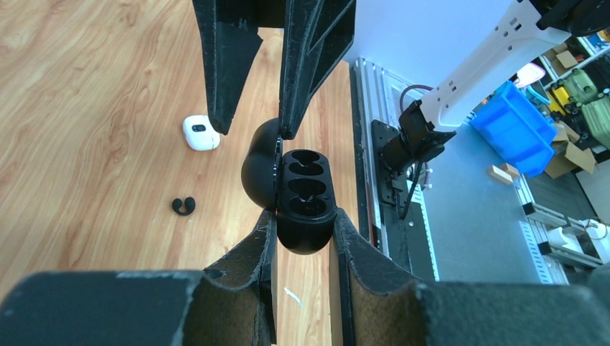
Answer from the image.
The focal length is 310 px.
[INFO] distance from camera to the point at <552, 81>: 3648 mm
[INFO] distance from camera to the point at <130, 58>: 454 mm
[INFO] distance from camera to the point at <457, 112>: 471 mm
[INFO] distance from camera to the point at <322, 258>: 450 mm
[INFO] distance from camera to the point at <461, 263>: 590 mm
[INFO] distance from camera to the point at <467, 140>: 851 mm
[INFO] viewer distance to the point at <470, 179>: 759 mm
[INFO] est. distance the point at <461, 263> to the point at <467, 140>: 397 mm
